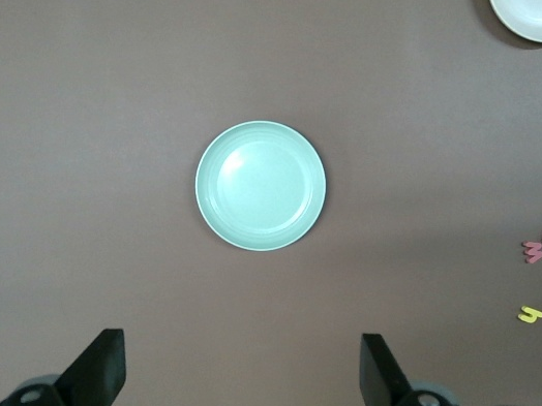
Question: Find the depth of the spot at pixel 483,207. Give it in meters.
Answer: 0.646 meters

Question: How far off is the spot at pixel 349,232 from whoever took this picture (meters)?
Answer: 0.649 meters

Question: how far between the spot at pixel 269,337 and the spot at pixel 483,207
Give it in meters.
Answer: 0.408 meters

